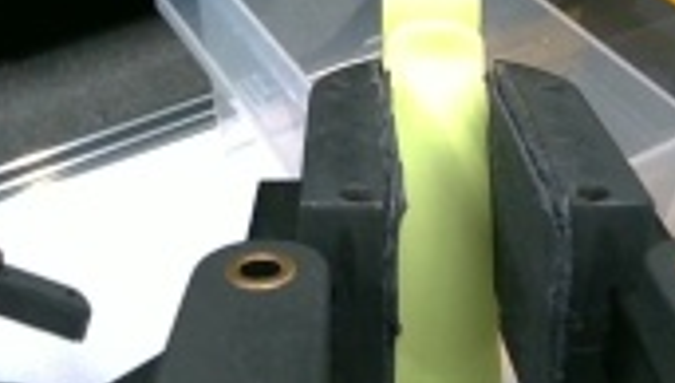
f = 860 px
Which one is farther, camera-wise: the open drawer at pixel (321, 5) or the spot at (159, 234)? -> The spot at (159, 234) lies farther out.
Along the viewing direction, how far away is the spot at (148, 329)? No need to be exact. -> The depth is 49 centimetres.
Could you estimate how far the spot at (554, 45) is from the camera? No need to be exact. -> The spot at (554, 45) sits about 21 centimetres away.
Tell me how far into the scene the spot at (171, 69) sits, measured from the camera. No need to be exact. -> It's roughly 173 centimetres from the lens.
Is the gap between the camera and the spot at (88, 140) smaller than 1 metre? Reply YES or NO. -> NO
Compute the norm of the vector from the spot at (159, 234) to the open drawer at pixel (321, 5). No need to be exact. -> The distance is about 31 centimetres.
